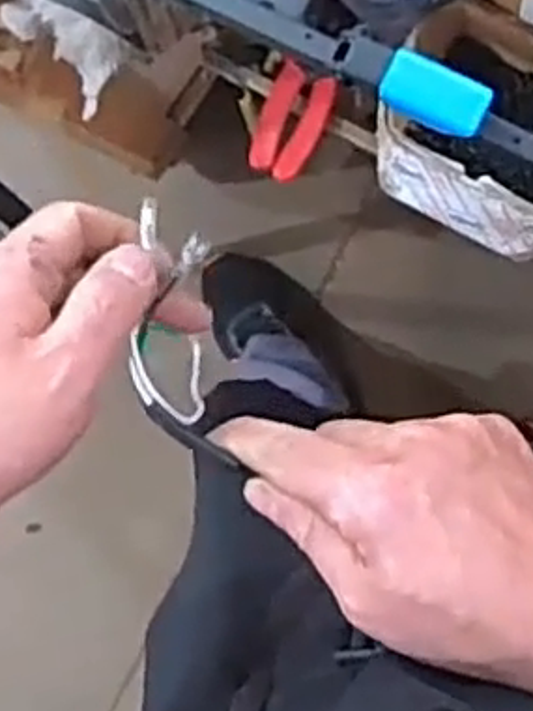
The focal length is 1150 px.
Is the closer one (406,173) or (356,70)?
(356,70)

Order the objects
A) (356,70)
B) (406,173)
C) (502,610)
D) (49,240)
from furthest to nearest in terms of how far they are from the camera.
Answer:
(406,173) → (356,70) → (49,240) → (502,610)

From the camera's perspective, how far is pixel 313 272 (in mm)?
1543

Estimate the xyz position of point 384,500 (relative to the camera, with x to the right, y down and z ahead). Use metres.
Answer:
(0.042, 0.052, 0.411)

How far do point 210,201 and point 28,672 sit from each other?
2.206 ft

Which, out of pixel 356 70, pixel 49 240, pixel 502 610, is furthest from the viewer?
pixel 356 70

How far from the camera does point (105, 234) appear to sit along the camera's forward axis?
1.611 feet

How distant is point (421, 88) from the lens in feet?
1.88

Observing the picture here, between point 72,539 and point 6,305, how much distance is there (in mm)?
1206

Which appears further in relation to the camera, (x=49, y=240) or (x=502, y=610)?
(x=49, y=240)

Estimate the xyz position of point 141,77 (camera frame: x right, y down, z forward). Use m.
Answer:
(-0.150, -0.336, 1.396)

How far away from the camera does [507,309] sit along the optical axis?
1.52 m

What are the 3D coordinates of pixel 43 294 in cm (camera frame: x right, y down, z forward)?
(-8.7, -2.5, 46.7)

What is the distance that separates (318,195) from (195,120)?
0.19 meters

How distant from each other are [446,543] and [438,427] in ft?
0.14

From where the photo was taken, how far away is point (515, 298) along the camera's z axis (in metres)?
1.51

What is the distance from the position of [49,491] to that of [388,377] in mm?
486

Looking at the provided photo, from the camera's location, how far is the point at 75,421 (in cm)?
44.9

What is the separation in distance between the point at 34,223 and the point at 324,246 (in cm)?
107.4

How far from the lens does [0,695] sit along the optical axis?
5.199 feet

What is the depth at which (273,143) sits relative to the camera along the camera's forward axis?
842 mm

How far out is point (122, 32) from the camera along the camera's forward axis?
0.70 meters

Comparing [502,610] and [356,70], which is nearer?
[502,610]
